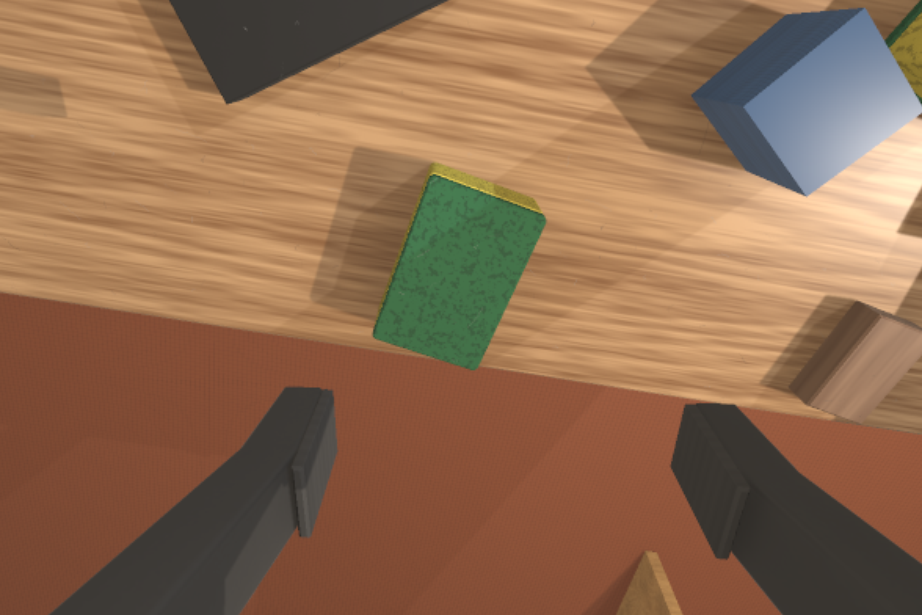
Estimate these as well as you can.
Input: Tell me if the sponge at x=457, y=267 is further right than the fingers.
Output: No.
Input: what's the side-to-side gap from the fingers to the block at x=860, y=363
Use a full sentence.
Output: Lining my fingers up with the block at x=860, y=363 takes a sideways move of 20.4 centimetres right.
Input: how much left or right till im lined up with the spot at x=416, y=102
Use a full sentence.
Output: The lateral offset of the spot at x=416, y=102 from the gripper fingertips is 3.1 centimetres left.
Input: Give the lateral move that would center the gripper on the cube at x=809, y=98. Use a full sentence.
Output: The side offset from the fingertips to the cube at x=809, y=98 works out to 12.3 centimetres right.
